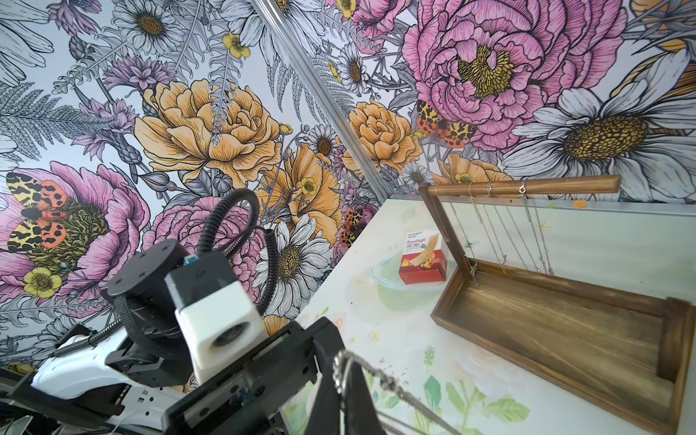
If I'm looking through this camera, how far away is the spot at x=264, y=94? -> 73 centimetres.
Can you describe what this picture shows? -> A black and white robot arm reaches over a pale leaf-patterned table holding a wooden stand with hanging necklaces and a small red and white box, in front of floral wall panels.
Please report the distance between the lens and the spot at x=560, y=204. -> 54 centimetres.
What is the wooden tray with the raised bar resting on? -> A pale table with a leaf pattern
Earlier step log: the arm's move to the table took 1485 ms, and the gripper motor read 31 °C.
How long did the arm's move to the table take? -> 1485 ms
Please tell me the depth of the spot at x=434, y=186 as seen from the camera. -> 41 centimetres.
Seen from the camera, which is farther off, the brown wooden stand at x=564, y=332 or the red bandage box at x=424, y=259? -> The red bandage box.
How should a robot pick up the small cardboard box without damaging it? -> Grip its sides gently, without crushing it
